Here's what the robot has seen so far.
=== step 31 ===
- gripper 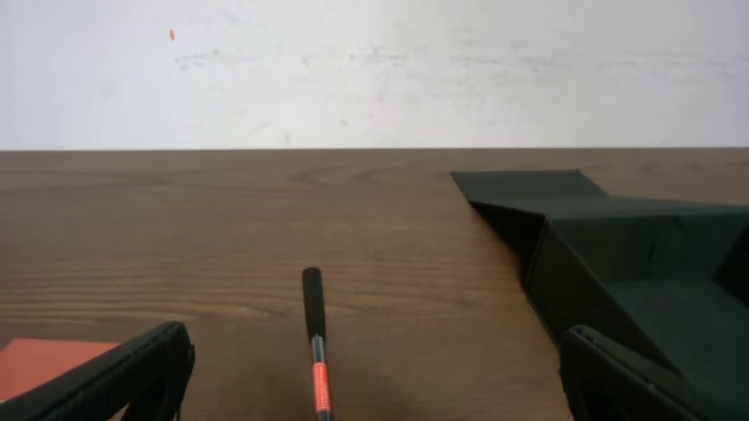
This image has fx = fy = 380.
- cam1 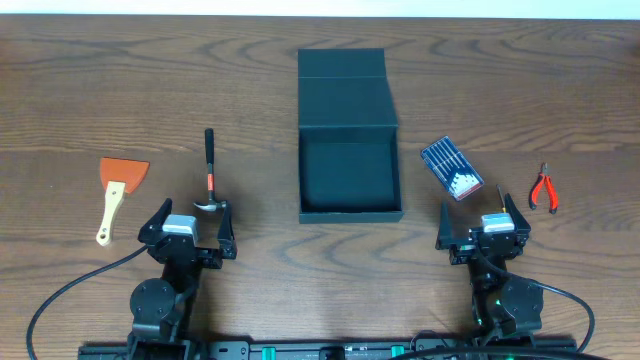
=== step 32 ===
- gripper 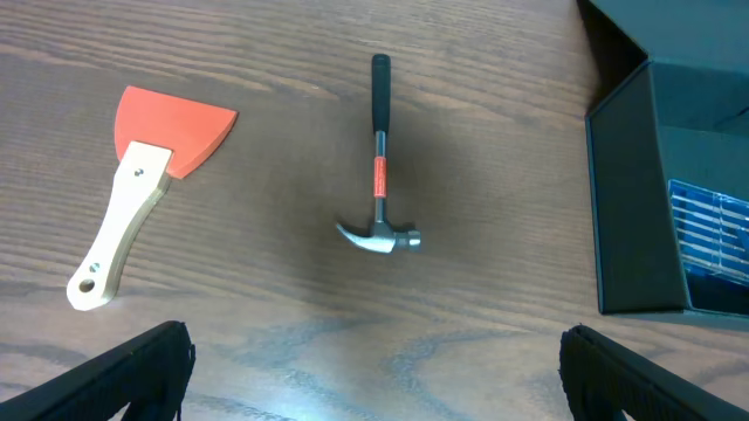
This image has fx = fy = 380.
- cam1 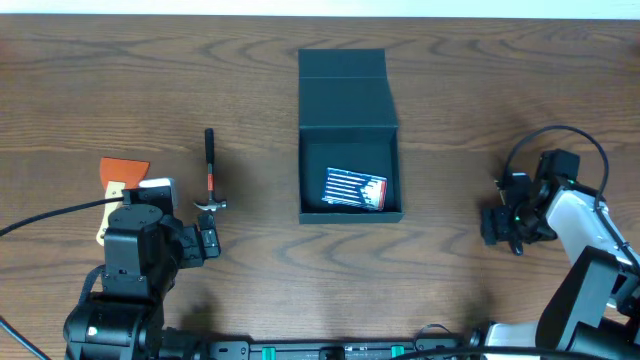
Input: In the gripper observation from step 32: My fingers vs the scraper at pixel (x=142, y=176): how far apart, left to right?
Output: Around 18.2 centimetres left.
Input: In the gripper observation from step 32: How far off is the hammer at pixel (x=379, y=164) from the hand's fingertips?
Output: roughly 22.7 centimetres
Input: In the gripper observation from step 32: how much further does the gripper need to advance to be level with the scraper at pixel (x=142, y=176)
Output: Close to 20.3 centimetres.
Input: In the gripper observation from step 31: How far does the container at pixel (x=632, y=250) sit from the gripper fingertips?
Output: Around 33.7 centimetres to the container at pixel (x=632, y=250).
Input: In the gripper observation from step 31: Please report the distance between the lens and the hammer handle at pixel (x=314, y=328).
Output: Close to 29.9 centimetres.
